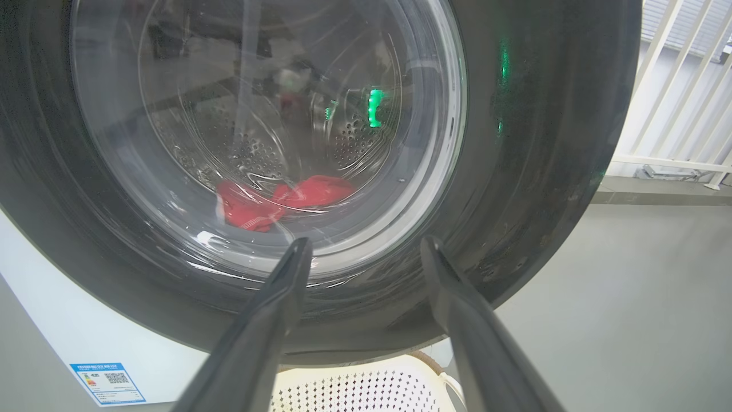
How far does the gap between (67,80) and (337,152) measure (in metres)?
0.25

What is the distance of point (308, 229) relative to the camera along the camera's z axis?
35.5cm

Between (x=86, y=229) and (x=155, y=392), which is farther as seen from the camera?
(x=155, y=392)

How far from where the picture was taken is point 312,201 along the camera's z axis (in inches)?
14.50

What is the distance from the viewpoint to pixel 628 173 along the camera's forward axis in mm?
1583

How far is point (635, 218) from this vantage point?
51.50 inches

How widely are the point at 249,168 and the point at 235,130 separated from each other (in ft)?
0.16

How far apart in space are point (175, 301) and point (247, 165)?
173 mm

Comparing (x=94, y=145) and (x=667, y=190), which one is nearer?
(x=94, y=145)

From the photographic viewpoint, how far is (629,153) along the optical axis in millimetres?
1466

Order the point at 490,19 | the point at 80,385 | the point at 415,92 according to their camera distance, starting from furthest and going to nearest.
the point at 80,385
the point at 415,92
the point at 490,19

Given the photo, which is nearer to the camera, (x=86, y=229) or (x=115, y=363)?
(x=86, y=229)

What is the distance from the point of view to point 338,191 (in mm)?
366

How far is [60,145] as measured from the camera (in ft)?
0.70

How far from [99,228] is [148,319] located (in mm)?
103

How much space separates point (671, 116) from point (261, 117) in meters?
2.11

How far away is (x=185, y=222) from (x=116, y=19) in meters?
0.19

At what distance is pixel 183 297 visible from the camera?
28.5cm

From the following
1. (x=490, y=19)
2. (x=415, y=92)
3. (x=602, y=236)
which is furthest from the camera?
(x=602, y=236)

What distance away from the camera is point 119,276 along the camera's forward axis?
0.848ft

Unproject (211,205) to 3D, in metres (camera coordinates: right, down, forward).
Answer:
(-0.184, -0.019, 0.324)

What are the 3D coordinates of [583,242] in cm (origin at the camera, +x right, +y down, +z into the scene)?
(86.9, 8.3, 109.9)

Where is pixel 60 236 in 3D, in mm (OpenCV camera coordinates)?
(-273, 12, 231)
